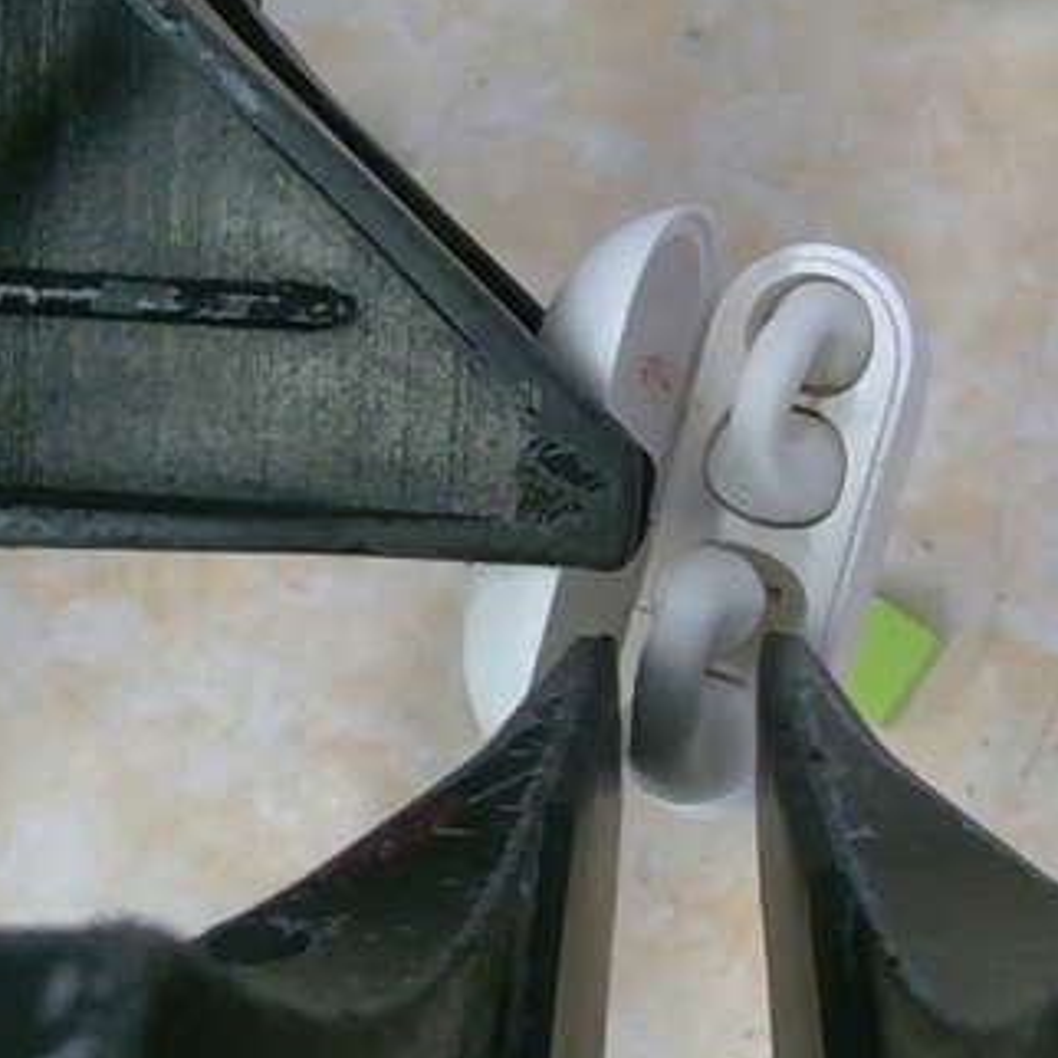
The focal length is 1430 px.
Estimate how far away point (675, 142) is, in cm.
39.7
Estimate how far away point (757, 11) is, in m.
0.401
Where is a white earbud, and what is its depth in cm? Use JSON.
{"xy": [780, 471], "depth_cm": 15.5}
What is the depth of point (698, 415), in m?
0.159
